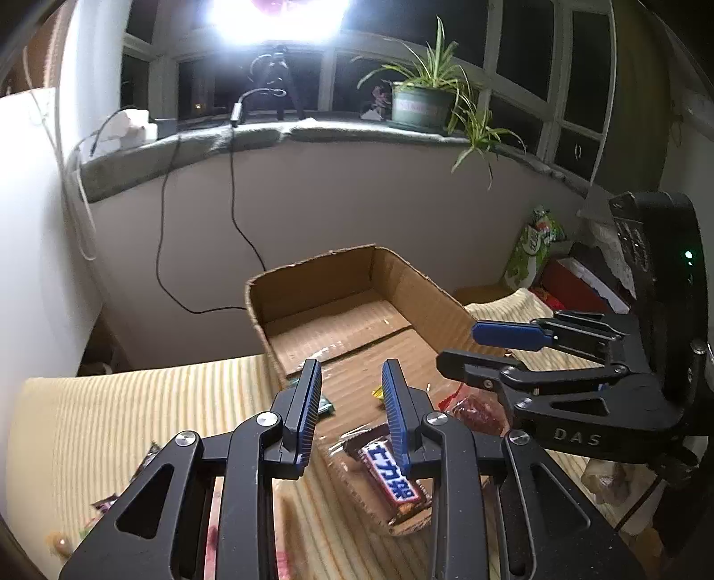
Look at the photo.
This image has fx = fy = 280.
1. The spot at pixel (396, 332) is how far from the spot at pixel (488, 335) (mm)? Use a full sentence.
The distance from the spot at pixel (488, 335) to the spot at pixel (396, 332) is 135 mm.
2. The spot at pixel (482, 112) is how far from the spot at pixel (483, 269) (mm)? Use a full sentence.
The distance from the spot at pixel (483, 269) to the spot at pixel (482, 112) is 510 mm.
3. The spot at pixel (243, 87) is how far from the spot at pixel (496, 184) (mm)? Use a full sentence.
The distance from the spot at pixel (496, 184) to the spot at pixel (243, 87) is 648 mm.
